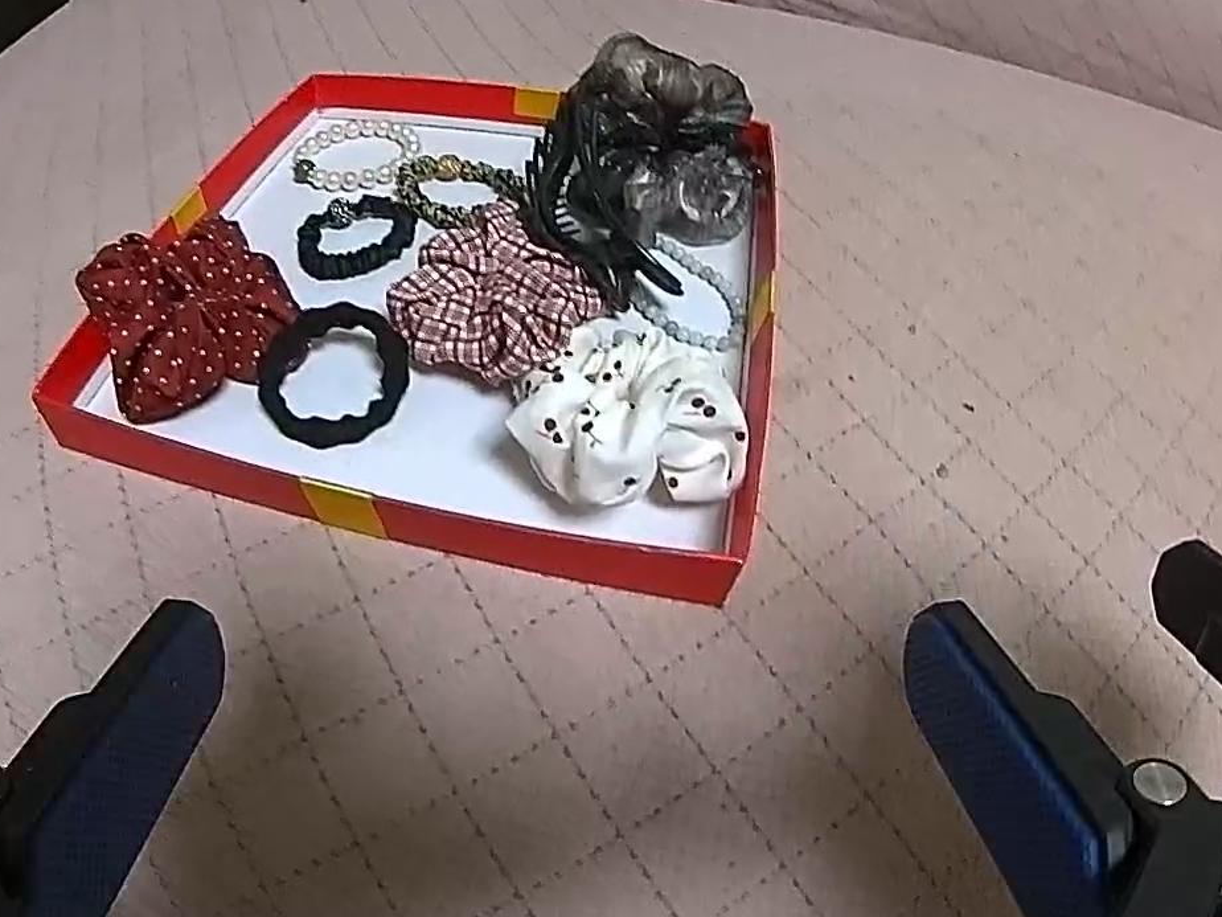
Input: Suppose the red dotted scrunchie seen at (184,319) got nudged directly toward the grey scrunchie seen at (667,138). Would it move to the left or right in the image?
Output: Right.
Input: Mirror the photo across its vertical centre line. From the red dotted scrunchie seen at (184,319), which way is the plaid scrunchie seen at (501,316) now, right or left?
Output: Left.
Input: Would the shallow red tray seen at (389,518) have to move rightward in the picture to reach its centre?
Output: Yes.
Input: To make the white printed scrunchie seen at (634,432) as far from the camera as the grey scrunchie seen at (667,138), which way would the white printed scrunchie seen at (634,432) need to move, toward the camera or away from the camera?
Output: Away from the camera.
